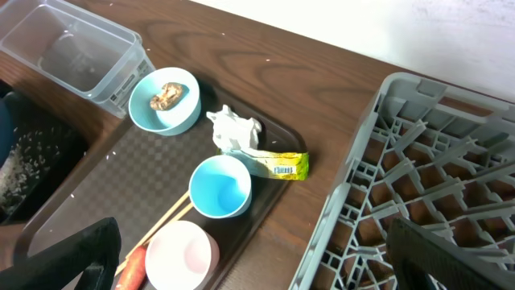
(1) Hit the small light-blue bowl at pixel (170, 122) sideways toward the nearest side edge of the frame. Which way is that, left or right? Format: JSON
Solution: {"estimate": "left"}
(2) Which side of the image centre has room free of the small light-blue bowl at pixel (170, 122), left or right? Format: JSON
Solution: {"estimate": "right"}
